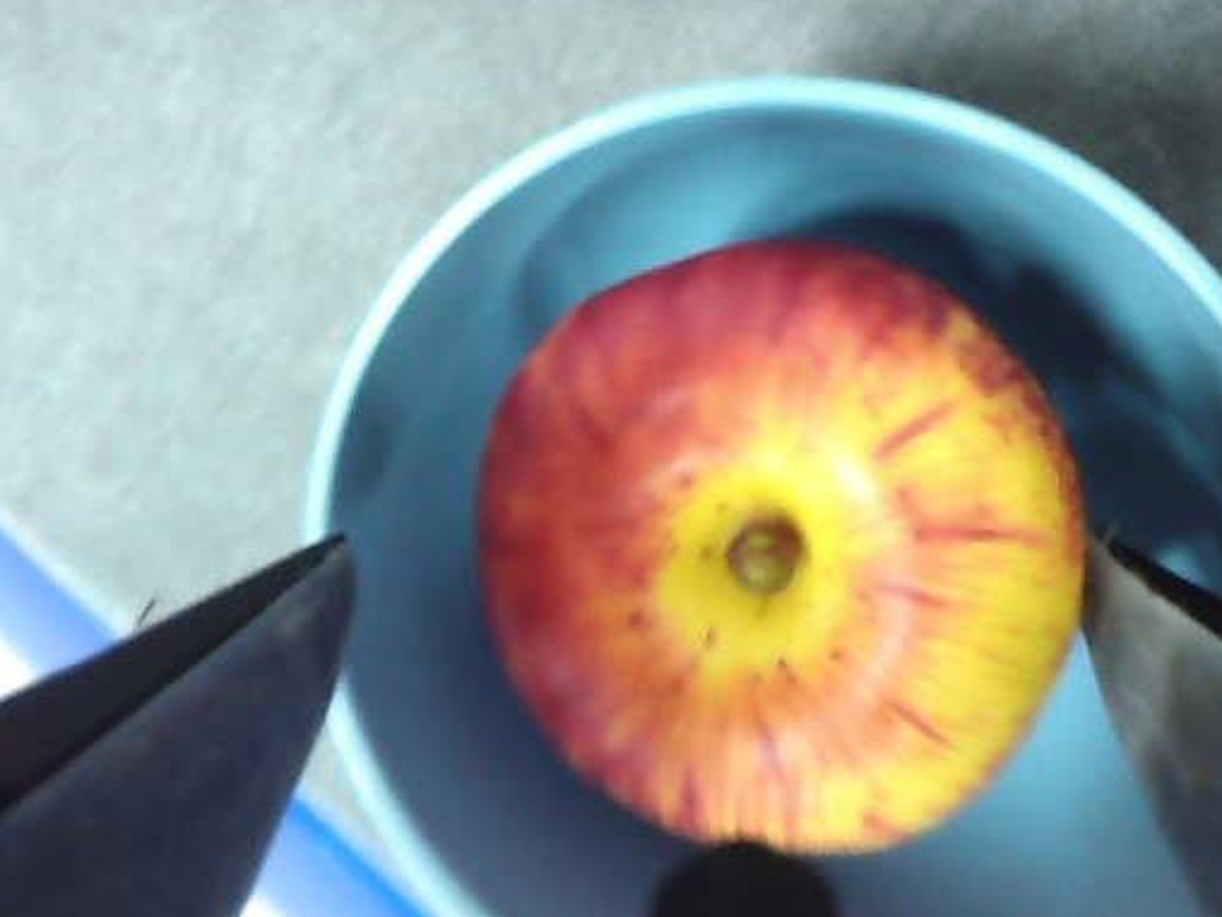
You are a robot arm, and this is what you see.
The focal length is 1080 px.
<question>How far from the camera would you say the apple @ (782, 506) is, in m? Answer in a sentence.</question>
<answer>The apple @ (782, 506) appears at a camera distance of 0.117m.</answer>
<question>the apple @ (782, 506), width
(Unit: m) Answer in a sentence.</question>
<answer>From the image, the width of the apple @ (782, 506) is estimated at 0.069m.</answer>
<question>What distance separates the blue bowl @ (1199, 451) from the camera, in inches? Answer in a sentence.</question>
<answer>The distance from the camera to the blue bowl @ (1199, 451) is 5.2in.</answer>
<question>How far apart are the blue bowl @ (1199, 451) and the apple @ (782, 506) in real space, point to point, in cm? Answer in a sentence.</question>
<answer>A string stretched from the blue bowl @ (1199, 451) to the apple @ (782, 506) would measure 5.4cm.</answer>
